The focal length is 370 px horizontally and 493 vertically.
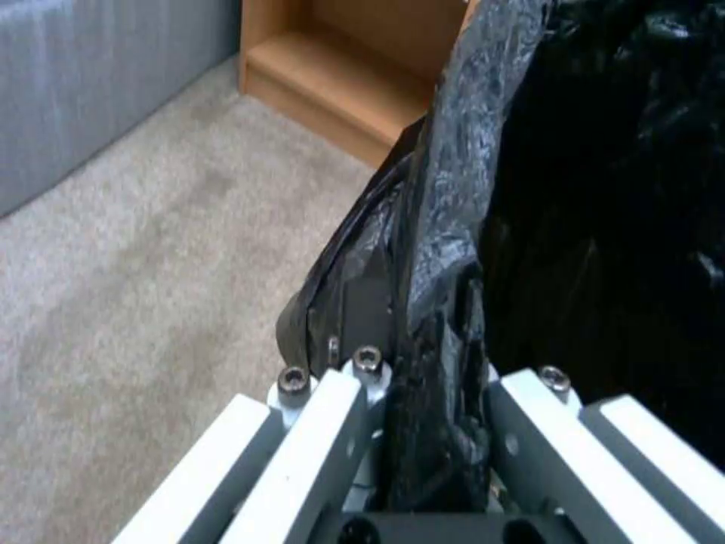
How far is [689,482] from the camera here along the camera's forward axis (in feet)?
0.214

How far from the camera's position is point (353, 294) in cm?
11.6

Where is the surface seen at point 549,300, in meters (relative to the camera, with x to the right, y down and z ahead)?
(0.113, 0.012, 0.218)

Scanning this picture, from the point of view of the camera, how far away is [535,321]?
22.2 cm

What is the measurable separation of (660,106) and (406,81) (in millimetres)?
718

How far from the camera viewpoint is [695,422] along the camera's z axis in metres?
0.192

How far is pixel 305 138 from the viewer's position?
71.4cm

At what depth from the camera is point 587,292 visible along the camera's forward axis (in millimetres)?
213

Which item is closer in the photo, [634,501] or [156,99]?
[634,501]

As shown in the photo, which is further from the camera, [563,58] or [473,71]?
[563,58]

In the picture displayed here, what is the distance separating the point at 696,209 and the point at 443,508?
0.186 metres

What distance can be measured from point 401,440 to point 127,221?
52.3 cm

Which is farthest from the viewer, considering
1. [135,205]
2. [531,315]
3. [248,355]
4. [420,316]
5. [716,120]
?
[135,205]

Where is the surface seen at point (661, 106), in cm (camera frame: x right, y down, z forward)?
(13.7, -5.7, 16.5)

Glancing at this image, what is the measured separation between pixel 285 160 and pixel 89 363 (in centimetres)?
38.5

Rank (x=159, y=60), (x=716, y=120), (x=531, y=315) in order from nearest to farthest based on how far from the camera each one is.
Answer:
(x=716, y=120) < (x=531, y=315) < (x=159, y=60)

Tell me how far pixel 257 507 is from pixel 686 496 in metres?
0.074

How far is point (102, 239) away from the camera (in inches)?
18.44

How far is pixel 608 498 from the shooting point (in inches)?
2.42

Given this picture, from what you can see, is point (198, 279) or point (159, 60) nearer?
point (198, 279)

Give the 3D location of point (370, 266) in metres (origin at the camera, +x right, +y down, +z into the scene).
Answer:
(0.003, -0.002, 0.122)

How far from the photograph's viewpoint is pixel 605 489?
63 mm

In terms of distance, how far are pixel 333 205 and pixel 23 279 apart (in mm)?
410
